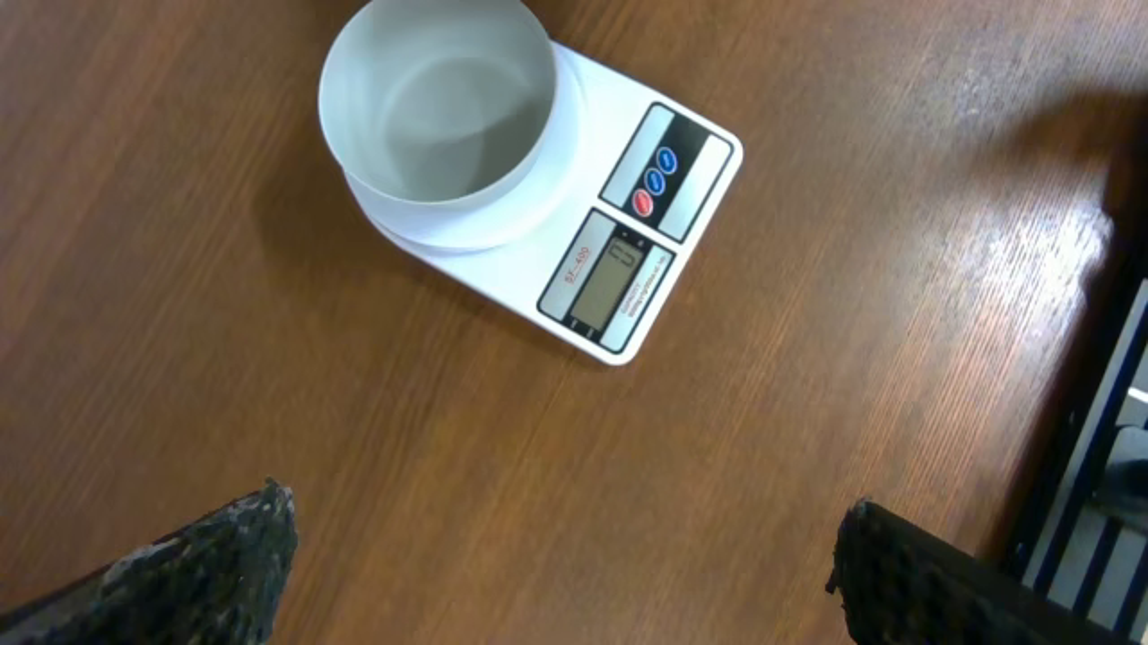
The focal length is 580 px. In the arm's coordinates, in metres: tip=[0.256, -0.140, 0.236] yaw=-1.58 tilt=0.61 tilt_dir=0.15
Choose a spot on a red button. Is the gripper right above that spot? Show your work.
Red button: at (643, 203)
Where the gripper would land: (619, 445)
Gap right in the image ≈ 0.014 m
Gap up in the image ≈ 0.139 m
Image right, in the arm's axes = (cos(yaw), sin(yaw)) = (cos(-1.58), sin(-1.58)) = (-0.009, -1.000)
Image up, in the arm's axes = (-sin(yaw), cos(yaw)) = (1.000, -0.009)
Move = gap right × image right + gap up × image up = 0.014 × (-0.009, -1.000) + 0.139 × (1.000, -0.009) = (0.139, -0.015) m
New position = tip + move = (0.256, -0.140) + (0.139, -0.015) = (0.395, -0.155) m
Distance to move = √(0.139² + (-0.015)²) = 0.140 m
Lined up (within 0.02 m)? 0.140 ≥ 0.02, so no
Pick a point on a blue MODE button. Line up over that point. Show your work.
Blue MODE button: at (668, 160)
Where the gripper would land: (619, 445)
Gap right in the image ≈ 0.028 m
Gap up in the image ≈ 0.164 m
Image right, in the arm's axes = (cos(yaw), sin(yaw)) = (cos(-1.58), sin(-1.58)) = (-0.009, -1.000)
Image up, in the arm's axes = (-sin(yaw), cos(yaw)) = (1.000, -0.009)
Move = gap right × image right + gap up × image up = 0.028 × (-0.009, -1.000) + 0.164 × (1.000, -0.009) = (0.164, -0.029) m
New position = tip + move = (0.256, -0.140) + (0.164, -0.029) = (0.420, -0.169) m
Distance to move = √(0.164² + (-0.029)²) = 0.167 m
Lined up before moving (within 0.02 m)? 0.167 ≥ 0.02, so no
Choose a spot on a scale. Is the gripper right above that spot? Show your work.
Scale: at (576, 248)
Where the gripper would land: (619, 445)
Gap right in the image ≈ -0.024 m
Gap up in the image ≈ 0.112 m
Image right, in the arm's axes = (cos(yaw), sin(yaw)) = (cos(-1.58), sin(-1.58)) = (-0.009, -1.000)
Image up, in the arm's axes = (-sin(yaw), cos(yaw)) = (1.000, -0.009)
Move = gap right × image right + gap up × image up = -0.024 × (-0.009, -1.000) + 0.112 × (1.000, -0.009) = (0.112, 0.023) m
New position = tip + move = (0.256, -0.140) + (0.112, 0.023) = (0.368, -0.117) m
Distance to move = √(0.112² + 0.023²) = 0.114 m
Lined up (within 0.02 m)? 0.114 ≥ 0.02, so no
